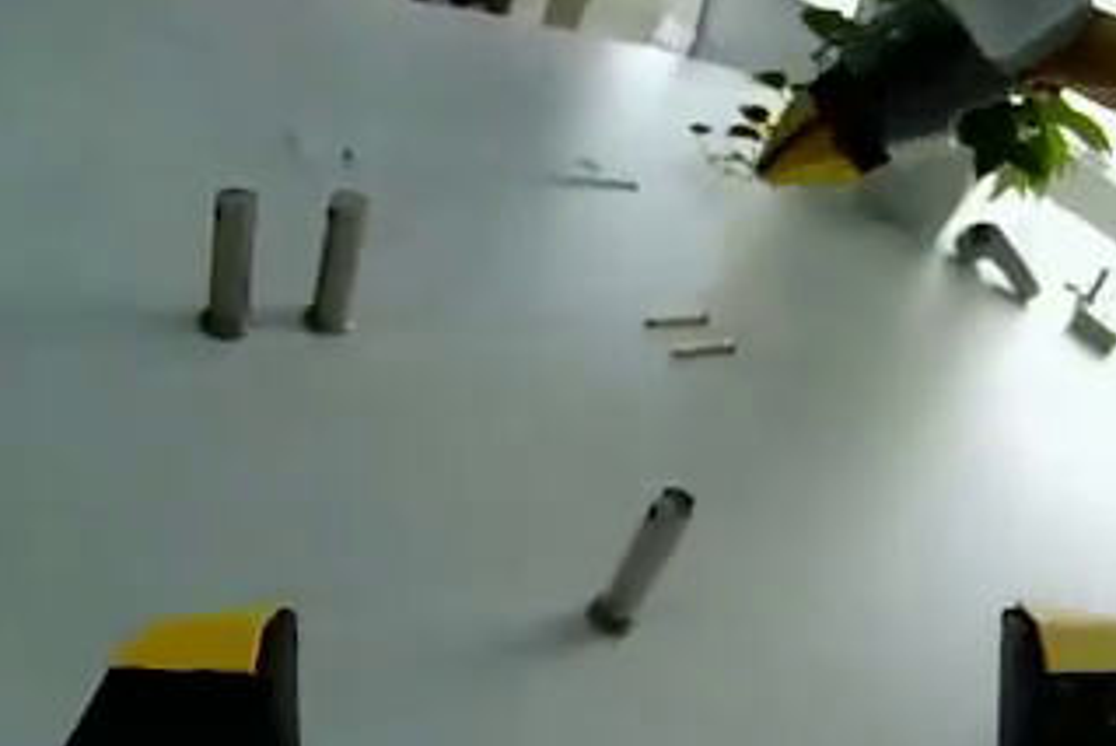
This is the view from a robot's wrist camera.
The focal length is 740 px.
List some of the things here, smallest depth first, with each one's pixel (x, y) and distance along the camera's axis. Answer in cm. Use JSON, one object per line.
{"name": "gray metal cylinder", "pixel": [613, 611], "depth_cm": 24.2}
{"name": "gray metal cylinder", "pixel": [229, 299], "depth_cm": 28.8}
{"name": "gray metal cylinder", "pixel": [330, 313], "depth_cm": 32.2}

